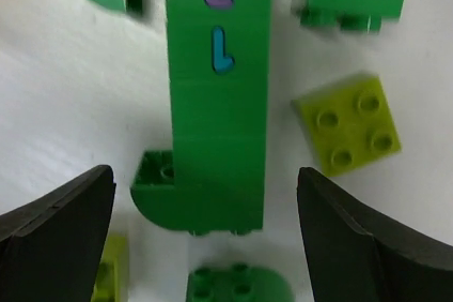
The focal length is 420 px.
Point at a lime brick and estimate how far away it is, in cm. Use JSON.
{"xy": [346, 119], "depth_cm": 15.7}
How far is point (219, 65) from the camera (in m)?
0.127
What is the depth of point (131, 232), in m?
0.186
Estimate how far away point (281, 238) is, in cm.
18.8
